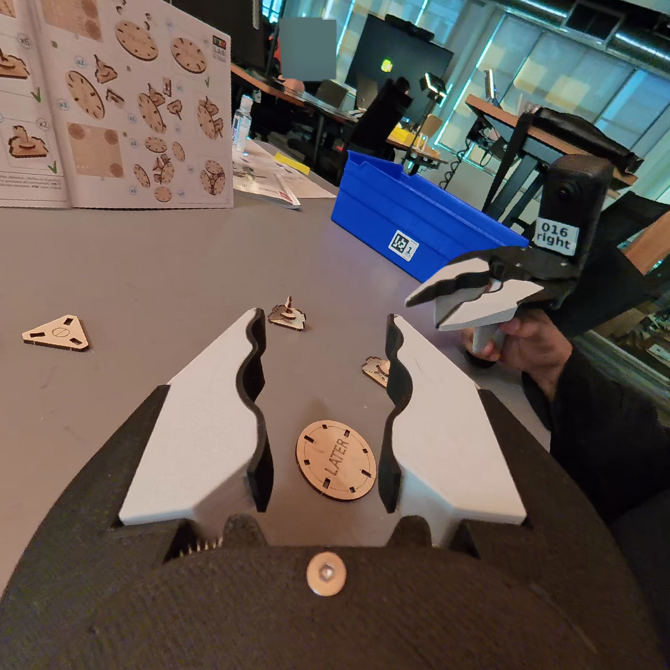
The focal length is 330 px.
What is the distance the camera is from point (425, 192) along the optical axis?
651mm

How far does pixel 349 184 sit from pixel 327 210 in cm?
8.1

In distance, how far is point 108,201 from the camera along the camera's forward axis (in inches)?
12.03

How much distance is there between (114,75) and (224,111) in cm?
11.8

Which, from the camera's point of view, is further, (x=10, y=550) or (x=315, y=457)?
(x=315, y=457)

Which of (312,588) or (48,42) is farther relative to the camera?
(48,42)

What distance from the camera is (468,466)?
2.77 inches

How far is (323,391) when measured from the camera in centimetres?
24.3

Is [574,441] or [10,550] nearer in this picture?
[10,550]

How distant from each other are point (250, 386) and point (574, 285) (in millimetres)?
305

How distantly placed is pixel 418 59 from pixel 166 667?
21.895 ft

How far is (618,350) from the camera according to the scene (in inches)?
144.55

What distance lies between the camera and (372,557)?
51 mm

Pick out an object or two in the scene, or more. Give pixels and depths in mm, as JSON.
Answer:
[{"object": "open instruction booklet", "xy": [86, 93], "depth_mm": 274}, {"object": "round wooden disc", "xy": [335, 459], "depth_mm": 198}, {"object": "blue bin", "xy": [416, 217], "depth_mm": 475}]

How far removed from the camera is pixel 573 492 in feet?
0.214

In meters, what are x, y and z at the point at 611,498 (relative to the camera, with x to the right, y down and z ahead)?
(0.261, 0.155, 0.310)

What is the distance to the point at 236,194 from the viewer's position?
0.471 metres

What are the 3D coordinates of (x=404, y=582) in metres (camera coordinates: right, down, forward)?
(0.010, 0.037, 0.048)
